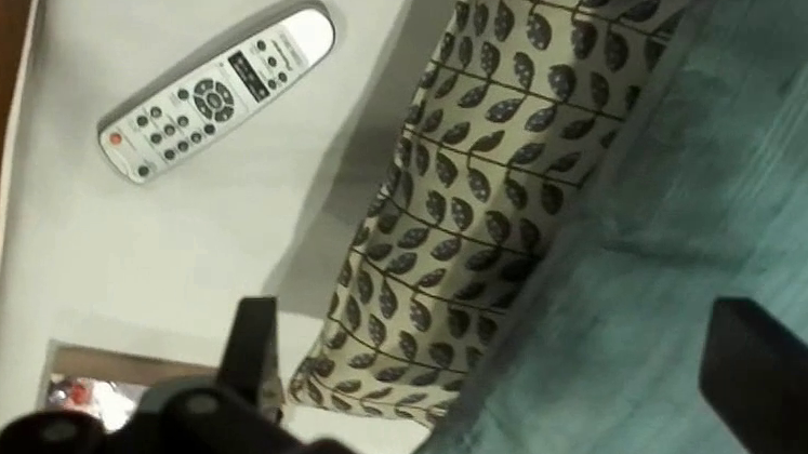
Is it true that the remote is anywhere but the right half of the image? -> Yes
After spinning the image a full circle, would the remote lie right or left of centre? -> Left
